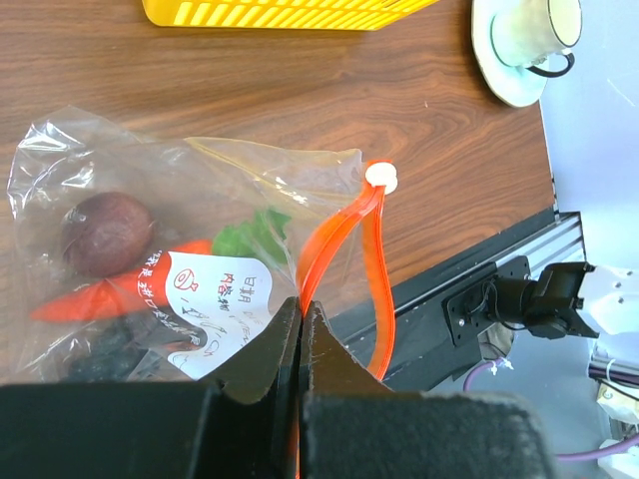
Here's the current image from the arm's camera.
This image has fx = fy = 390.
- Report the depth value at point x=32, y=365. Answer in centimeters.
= 28.0
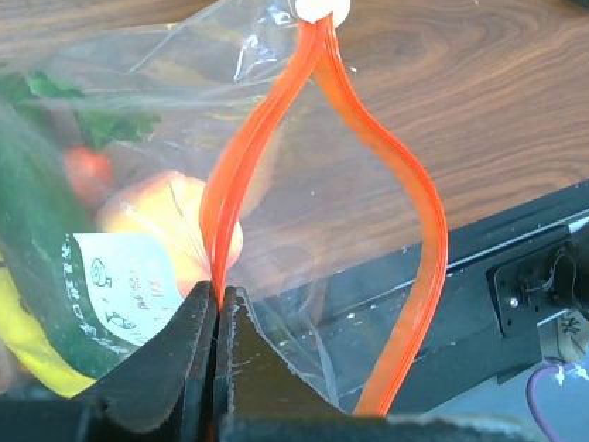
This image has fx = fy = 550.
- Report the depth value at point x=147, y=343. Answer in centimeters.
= 10.0
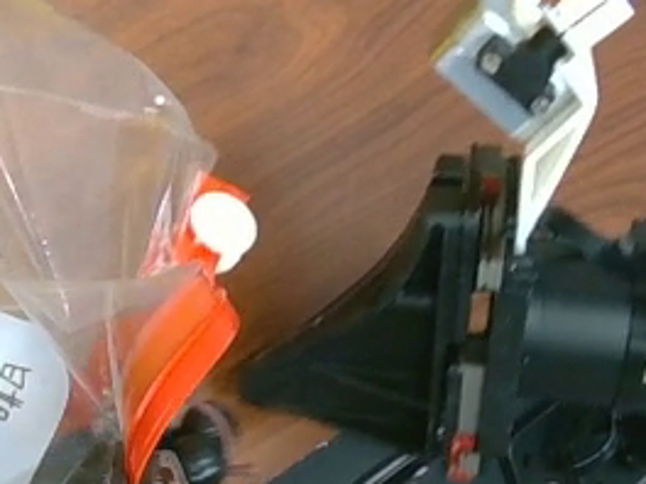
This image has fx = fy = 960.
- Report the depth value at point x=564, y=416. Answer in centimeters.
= 49.8
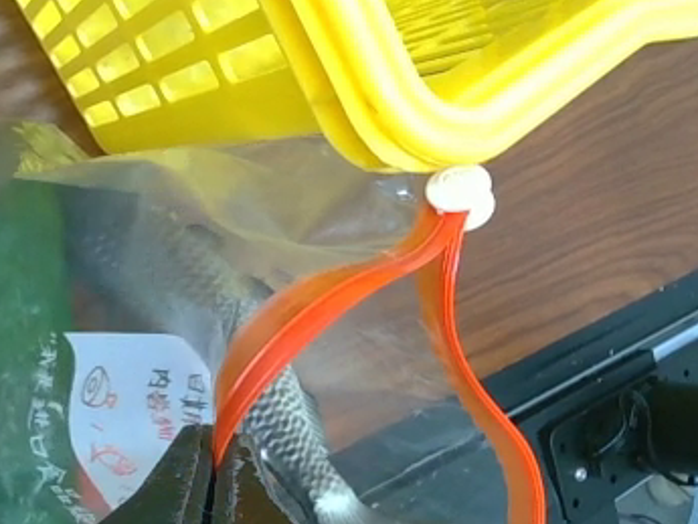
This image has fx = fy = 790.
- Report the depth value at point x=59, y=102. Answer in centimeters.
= 35.5
